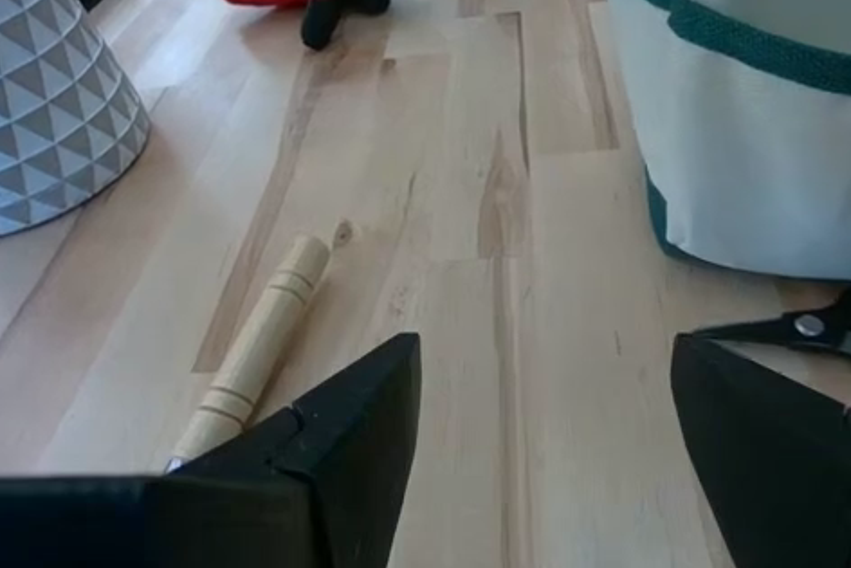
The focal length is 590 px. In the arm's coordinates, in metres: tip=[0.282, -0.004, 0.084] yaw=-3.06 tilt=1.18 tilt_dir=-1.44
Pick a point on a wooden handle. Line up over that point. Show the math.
Wooden handle: at (224, 412)
Where the gripper would land: (565, 535)
Error right in the picture: about -0.107 m
Error up in the picture: about 0.038 m
Picture right, in the arm's axes = (cos(yaw), sin(yaw)) = (cos(-3.06), sin(-3.06)) = (-0.997, -0.082)
Picture up, in the arm's axes = (-sin(yaw), cos(yaw)) = (0.082, -0.997)
Move = error right * picture right + error up * picture up = -0.107 * (-0.997, -0.082) + 0.038 * (0.082, -0.997) = (0.110, -0.029) m
New position = tip + move = (0.282, -0.004) + (0.110, -0.029) = (0.392, -0.033) m
Length of the move = sqrt(0.110^2 + (-0.029)^2) = 0.114 m
Lined up before moving (within 0.02 m)? 0.114 >= 0.02, so no
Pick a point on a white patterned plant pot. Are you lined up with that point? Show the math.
White patterned plant pot: at (31, 123)
Where the gripper would land: (565, 535)
Error right in the picture: about -0.230 m
Error up in the picture: about 0.170 m
Picture right, in the arm's axes = (cos(yaw), sin(yaw)) = (cos(-3.06), sin(-3.06)) = (-0.997, -0.082)
Picture up, in the arm's axes = (-sin(yaw), cos(yaw)) = (0.082, -0.997)
Move = error right * picture right + error up * picture up = -0.230 * (-0.997, -0.082) + 0.170 * (0.082, -0.997) = (0.243, -0.151) m
New position = tip + move = (0.282, -0.004) + (0.243, -0.151) = (0.525, -0.155) m
Length of the move = sqrt(0.243^2 + (-0.151)^2) = 0.286 m
Lined up (within 0.02 m)? 0.286 >= 0.02, so no
